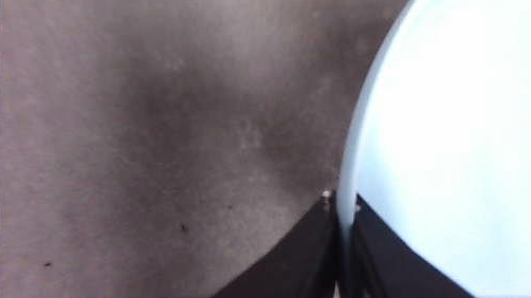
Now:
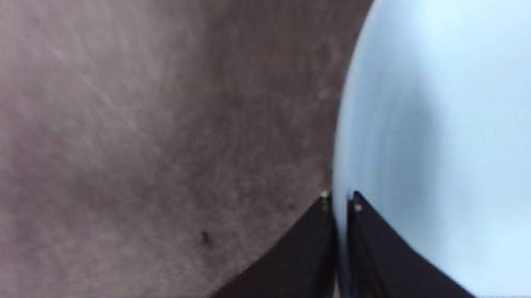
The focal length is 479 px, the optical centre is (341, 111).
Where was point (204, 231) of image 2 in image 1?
[182, 224]
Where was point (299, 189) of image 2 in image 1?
[232, 199]
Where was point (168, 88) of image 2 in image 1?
[155, 151]
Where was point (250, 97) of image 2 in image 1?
[202, 153]
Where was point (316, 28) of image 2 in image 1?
[236, 114]
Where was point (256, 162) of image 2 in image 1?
[207, 187]
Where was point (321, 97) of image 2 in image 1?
[241, 150]
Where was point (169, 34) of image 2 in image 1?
[155, 123]
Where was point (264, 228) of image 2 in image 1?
[214, 222]
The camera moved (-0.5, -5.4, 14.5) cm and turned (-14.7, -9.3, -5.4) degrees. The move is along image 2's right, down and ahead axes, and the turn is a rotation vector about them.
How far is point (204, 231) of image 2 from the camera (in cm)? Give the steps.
Match in image 1: (182, 224)
Lens distortion: small
With the camera's turn undone = (182, 224) rotated by (14.7, 9.3, 5.4) degrees = (264, 86)
Parallax in y = 86 − 231 = -145 px
Pixels from centre = 86 − 111 = -25 px
Depth = (focal length × move down − pixels from centre × move ahead) / parallax = (479 × (-5.4) − (-25) × 14.5) / (-145) = (-2586.6 − (-362.5)) / (-145) = -2224.1 / (-145) = 15.3 cm
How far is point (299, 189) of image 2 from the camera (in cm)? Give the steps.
Match in image 1: (232, 199)
Lens distortion: small
With the camera's turn undone = (232, 199) rotated by (14.7, 9.3, 5.4) degrees = (311, 68)
Parallax in y = 68 − 189 = -121 px
Pixels from centre = 68 − 111 = -43 px
Depth = (focal length × move down − pixels from centre × move ahead) / parallax = (479 × (-5.4) − (-43) × 14.5) / (-121) = (-2586.6 − (-623.5)) / (-121) = -1963.1 / (-121) = 16.2 cm
